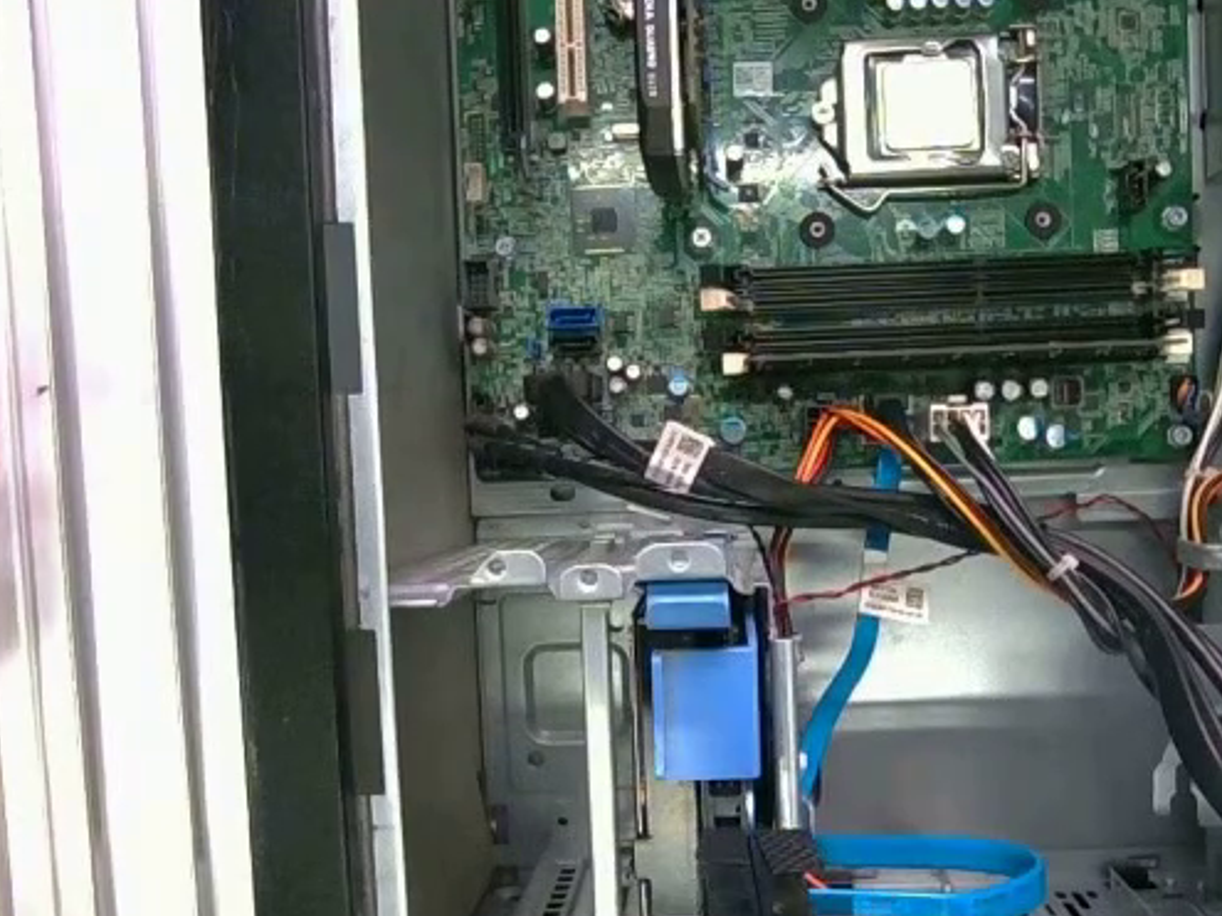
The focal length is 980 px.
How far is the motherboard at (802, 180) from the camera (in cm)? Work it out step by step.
Actual span ≈ 24.4 cm
Edges: (462, 180), (1191, 180)
Span in pixels = 1191 − 462 = 729 px
Depth = focal length × actual span / span in pixels = 980 × 24.4 / 729 = 32.8 cm
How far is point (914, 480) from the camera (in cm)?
29.1
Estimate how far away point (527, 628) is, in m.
0.352
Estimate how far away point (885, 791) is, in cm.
35.3
